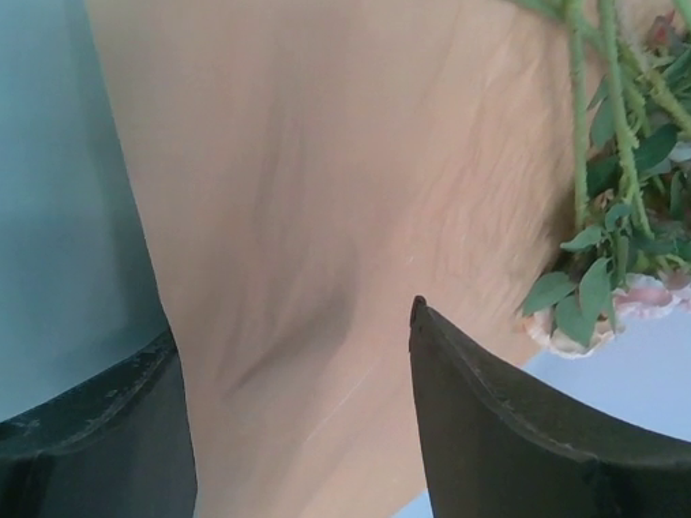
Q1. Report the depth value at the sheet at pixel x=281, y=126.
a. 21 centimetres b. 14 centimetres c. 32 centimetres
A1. b. 14 centimetres

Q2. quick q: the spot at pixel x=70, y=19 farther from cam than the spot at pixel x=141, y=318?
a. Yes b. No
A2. b. No

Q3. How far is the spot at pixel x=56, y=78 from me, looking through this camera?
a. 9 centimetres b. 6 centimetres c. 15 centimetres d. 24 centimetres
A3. a. 9 centimetres

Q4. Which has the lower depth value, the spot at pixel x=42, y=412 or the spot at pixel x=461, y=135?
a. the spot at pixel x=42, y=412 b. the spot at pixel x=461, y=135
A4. a. the spot at pixel x=42, y=412

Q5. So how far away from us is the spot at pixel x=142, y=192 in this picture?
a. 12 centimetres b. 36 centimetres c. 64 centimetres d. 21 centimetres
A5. a. 12 centimetres

